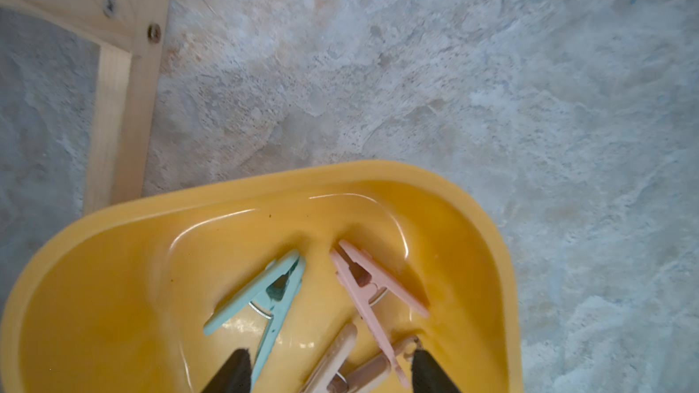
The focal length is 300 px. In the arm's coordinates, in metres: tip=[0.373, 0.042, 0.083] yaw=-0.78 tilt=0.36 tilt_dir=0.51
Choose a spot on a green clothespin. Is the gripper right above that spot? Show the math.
Green clothespin: at (269, 297)
Where the gripper would land: (324, 278)
Error right in the picture ≈ -0.028 m
Error up in the picture ≈ -0.003 m
Picture right, in the arm's axes = (cos(yaw), sin(yaw)) = (cos(-0.78), sin(-0.78)) = (0.711, -0.703)
Picture up, in the arm's axes = (-sin(yaw), cos(yaw)) = (0.703, 0.711)
Move = error right × picture right + error up × picture up = -0.028 × (0.711, -0.703) + (-0.003) × (0.703, 0.711) = (-0.022, 0.018) m
Goal = tip + move = (0.373, 0.042) + (-0.022, 0.018) = (0.351, 0.060) m
Length of the move = √((-0.022)² + 0.018²) = 0.028 m
Lined up (within 0.02 m)? 0.028 ≥ 0.02, so no
